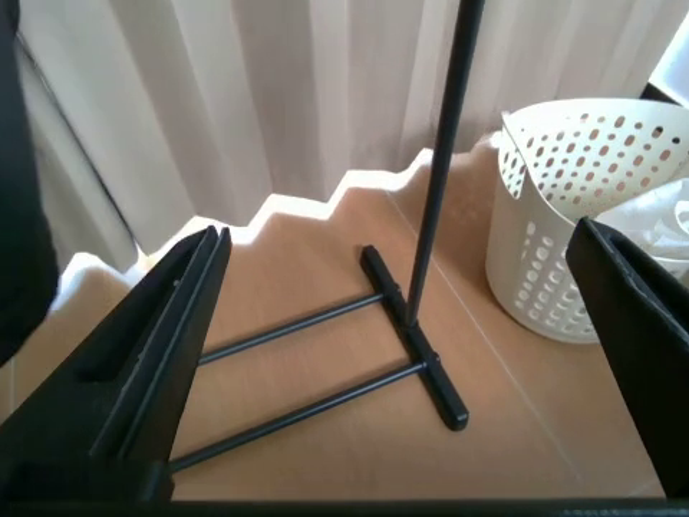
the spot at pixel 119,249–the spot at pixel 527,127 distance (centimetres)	84.2
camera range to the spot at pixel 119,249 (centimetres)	97.7
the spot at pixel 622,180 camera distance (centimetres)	95.9
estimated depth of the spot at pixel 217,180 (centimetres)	98.7
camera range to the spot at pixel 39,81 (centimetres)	69.3
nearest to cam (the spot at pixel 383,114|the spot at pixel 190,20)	spot at pixel 190,20
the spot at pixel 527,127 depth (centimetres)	86.6
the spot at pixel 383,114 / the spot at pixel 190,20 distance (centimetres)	45.8
